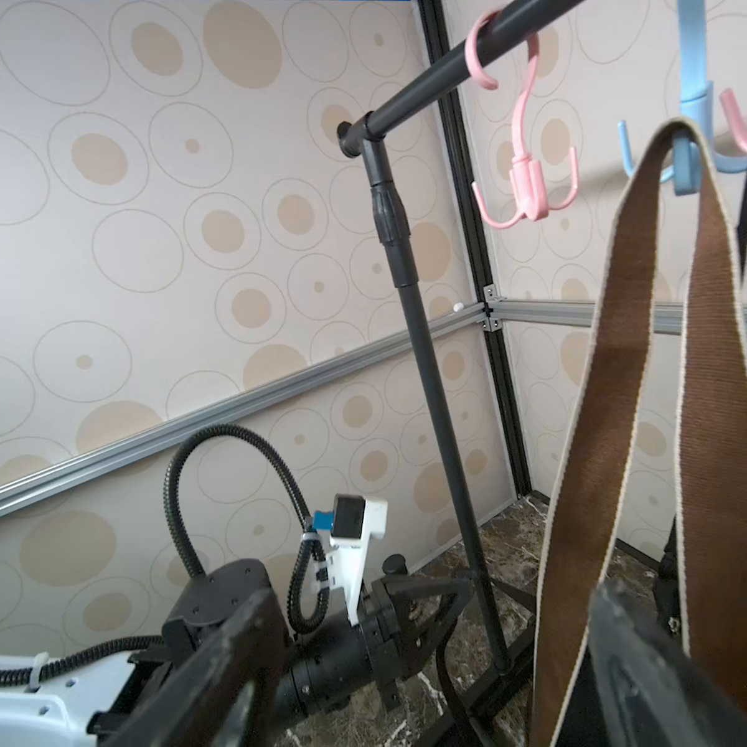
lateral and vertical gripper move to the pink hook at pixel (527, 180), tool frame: 55 mm to the right; 71 mm up.
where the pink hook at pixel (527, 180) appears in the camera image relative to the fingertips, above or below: Above.
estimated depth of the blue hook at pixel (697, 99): 187 mm.
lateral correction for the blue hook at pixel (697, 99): Right.
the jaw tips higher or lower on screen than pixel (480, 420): Lower.
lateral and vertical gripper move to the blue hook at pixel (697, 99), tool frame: 115 mm to the right; 106 mm up.
